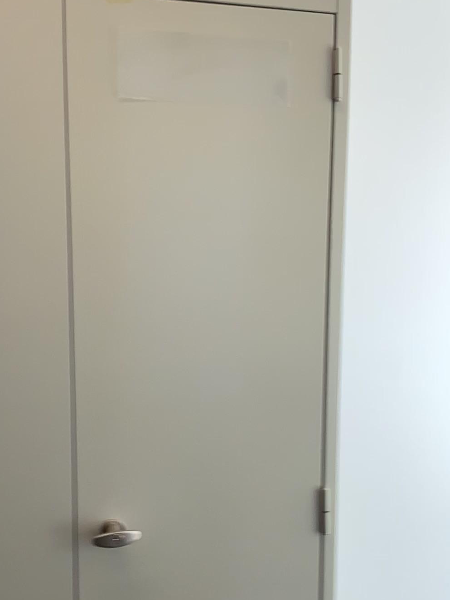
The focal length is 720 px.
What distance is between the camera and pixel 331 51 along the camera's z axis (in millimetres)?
1306

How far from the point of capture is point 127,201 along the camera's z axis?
1.22m

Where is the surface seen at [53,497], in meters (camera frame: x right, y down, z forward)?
(-0.29, 0.34, 1.21)

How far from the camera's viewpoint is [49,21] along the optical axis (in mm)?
1160

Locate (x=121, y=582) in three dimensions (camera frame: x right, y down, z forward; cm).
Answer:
(-19, 50, 127)

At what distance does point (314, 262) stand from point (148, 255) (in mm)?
310

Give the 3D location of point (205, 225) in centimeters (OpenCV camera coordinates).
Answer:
(-3, -13, 126)

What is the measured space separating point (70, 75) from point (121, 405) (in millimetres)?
550

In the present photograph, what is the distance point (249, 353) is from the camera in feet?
4.29

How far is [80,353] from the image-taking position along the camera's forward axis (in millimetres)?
1213

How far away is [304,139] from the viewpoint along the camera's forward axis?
51.5 inches

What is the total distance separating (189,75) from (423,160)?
935 mm

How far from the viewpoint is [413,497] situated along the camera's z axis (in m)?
2.04

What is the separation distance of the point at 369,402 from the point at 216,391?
2.63ft

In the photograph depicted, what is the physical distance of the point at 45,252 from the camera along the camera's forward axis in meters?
1.18

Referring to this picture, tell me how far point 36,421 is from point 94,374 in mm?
125

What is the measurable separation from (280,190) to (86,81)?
1.24 ft

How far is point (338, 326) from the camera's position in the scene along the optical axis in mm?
1399
